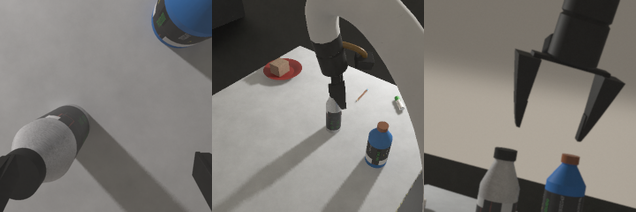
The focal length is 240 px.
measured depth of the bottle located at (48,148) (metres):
0.17
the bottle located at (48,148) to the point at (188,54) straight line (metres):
0.20
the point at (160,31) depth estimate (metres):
0.25
